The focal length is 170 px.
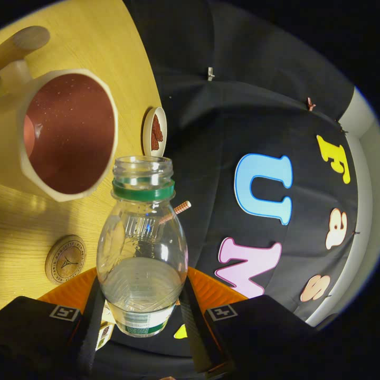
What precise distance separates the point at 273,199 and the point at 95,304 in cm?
71.2

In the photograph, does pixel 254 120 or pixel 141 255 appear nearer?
pixel 141 255

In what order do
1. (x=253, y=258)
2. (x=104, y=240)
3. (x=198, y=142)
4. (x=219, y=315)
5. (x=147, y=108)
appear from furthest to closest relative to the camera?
(x=198, y=142), (x=253, y=258), (x=147, y=108), (x=104, y=240), (x=219, y=315)

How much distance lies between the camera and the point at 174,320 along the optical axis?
51.9 centimetres

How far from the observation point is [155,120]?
0.51m

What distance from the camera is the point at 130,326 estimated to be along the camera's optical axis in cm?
9.4

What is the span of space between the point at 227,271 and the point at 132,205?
2.062 feet

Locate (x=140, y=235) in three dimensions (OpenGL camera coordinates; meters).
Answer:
(-0.025, -0.027, -0.084)

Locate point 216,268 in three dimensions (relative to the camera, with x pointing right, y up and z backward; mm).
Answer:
(114, -324, -582)

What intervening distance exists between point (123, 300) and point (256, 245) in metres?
0.63

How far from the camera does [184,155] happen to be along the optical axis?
688mm

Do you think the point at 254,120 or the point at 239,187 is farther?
the point at 254,120

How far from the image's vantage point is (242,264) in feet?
1.93

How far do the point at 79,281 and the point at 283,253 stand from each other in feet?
2.44

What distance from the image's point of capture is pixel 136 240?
0.273 ft

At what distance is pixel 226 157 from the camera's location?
2.265 feet

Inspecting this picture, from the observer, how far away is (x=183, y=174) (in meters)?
0.67
